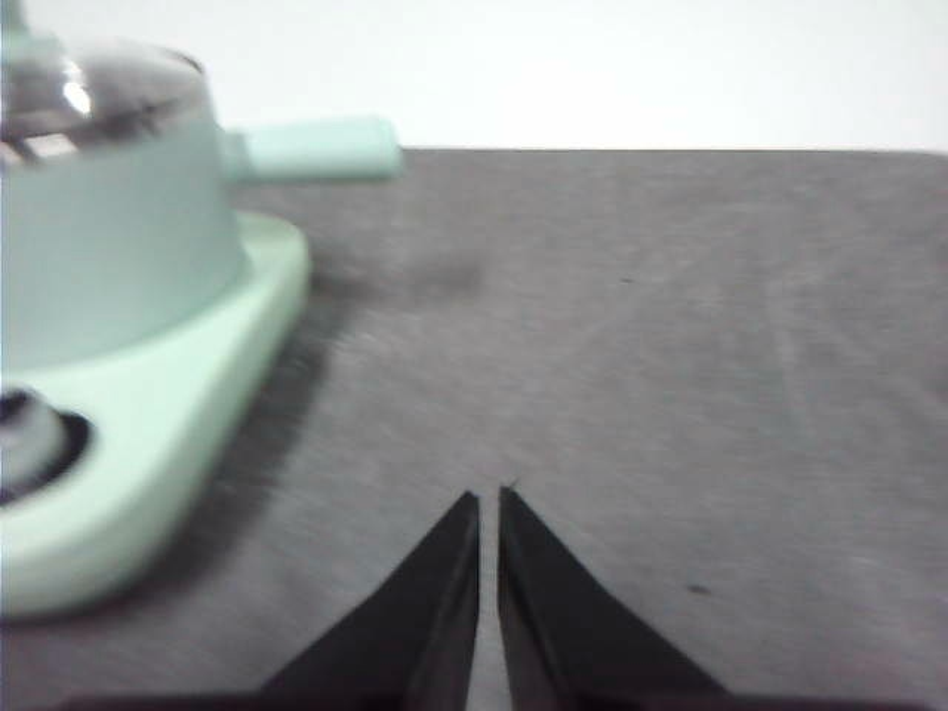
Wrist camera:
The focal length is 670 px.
### teleop check: sideways distance from claw to the lid?
1) right 15.1 cm
2) left 15.1 cm
2

### Tell me whether the jaws would still fall short of the lid once pushed 7 cm along their axis.
1) Yes
2) No
1

### Where is the lid vertically relative to where my hand is pointing, in the wrist camera image?
1) down 7.0 cm
2) up 7.0 cm
2

